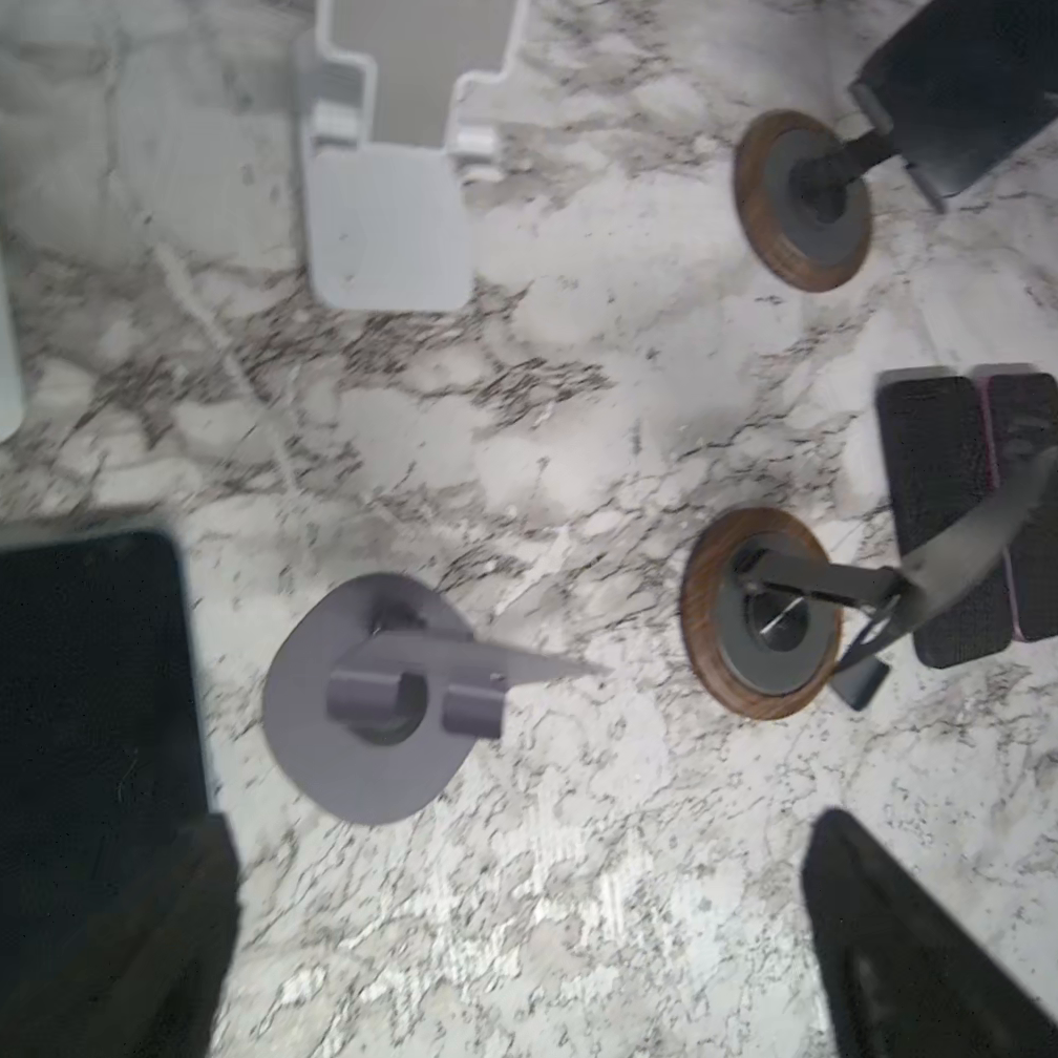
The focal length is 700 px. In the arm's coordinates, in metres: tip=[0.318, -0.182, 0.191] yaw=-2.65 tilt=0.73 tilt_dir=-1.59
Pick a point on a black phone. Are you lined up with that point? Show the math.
Black phone: pixel (927, 410)
Going straight down, the gripper lands at: (340, 690)
Gap right in the picture ~ 0.318 m
Gap up in the picture ~ 0.111 m
Picture right, in the arm's axes = (cos(yaw), sin(yaw)) = (cos(-2.65), sin(-2.65)) = (-0.882, -0.472)
Picture up, in the arm's axes = (-sin(yaw), cos(yaw)) = (0.472, -0.882)
Move = gap right * picture right + gap up * picture up = 0.318 * (-0.882, -0.472) + 0.111 * (0.472, -0.882) = (-0.228, -0.248) m
Goal = tip + move = (0.318, -0.182) + (-0.228, -0.248) = (0.090, -0.430) m
Length of the move = sqrt((-0.228)**2 + (-0.248)**2) = 0.337 m
Lined up (within 0.02 m)? 0.337 >= 0.02, so no
